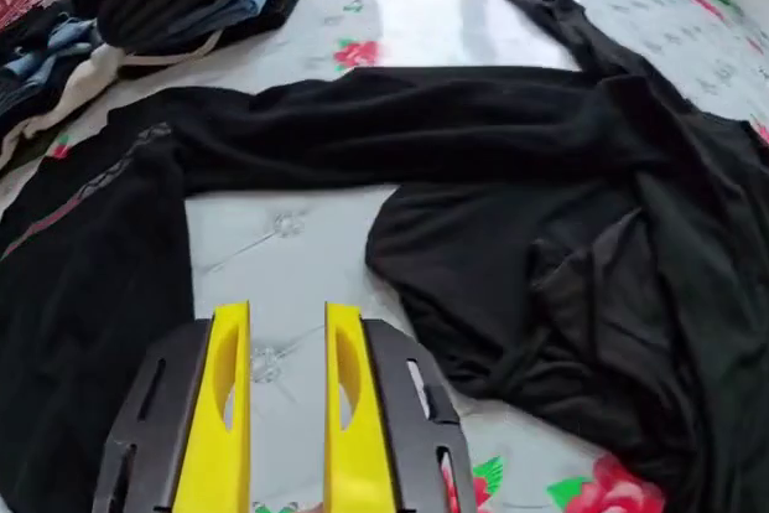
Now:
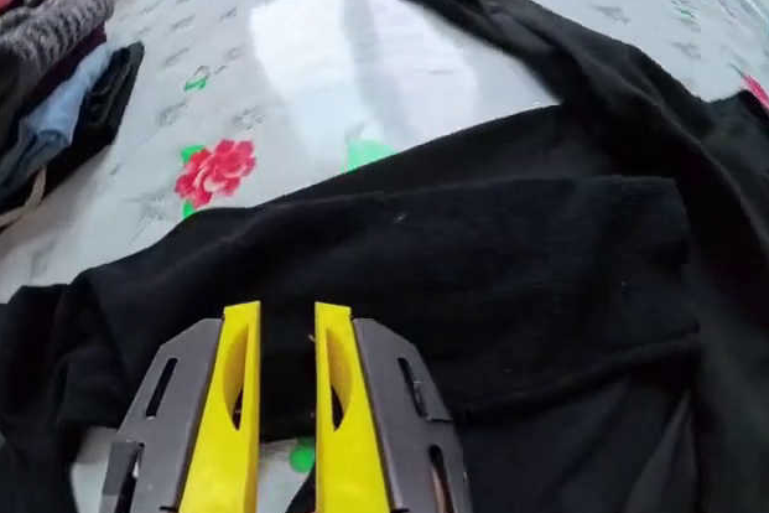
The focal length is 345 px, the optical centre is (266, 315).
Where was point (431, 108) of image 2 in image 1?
[501, 56]
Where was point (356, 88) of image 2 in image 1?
[459, 36]
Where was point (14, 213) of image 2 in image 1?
[179, 57]
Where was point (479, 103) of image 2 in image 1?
[531, 61]
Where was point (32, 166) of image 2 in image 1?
[213, 25]
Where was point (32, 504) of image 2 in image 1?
[167, 212]
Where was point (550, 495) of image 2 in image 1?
[540, 224]
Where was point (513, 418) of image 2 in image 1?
[519, 180]
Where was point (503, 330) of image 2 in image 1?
[515, 134]
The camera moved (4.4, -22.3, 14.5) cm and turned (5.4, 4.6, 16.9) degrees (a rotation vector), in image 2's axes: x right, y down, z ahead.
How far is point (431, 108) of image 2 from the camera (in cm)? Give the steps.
In image 1: (501, 56)
Lens distortion: too large to triangulate
Depth ≈ 24.2 cm
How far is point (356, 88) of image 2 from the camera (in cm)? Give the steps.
In image 1: (459, 36)
Lens distortion: too large to triangulate
Depth ≈ 27.8 cm
